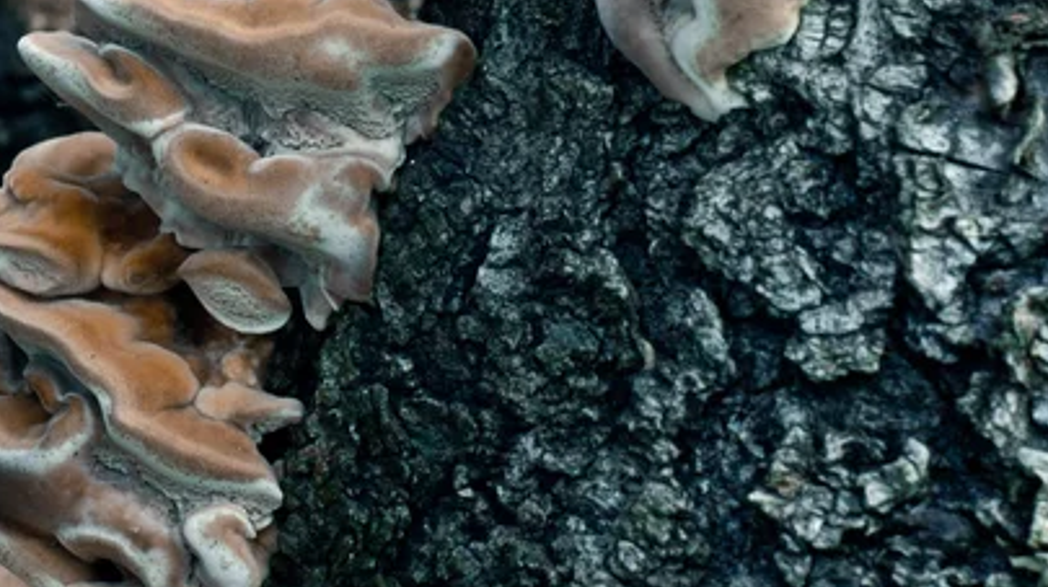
For this image, determine the depth of the brown fungus cap seen at (272, 94). -> Approx. 36.5cm
is the point at (728, 81) closer than 20cm to the camera
True or false? -> False
Depth of the point at (606, 521) from the viewer? -> Approx. 35.2cm
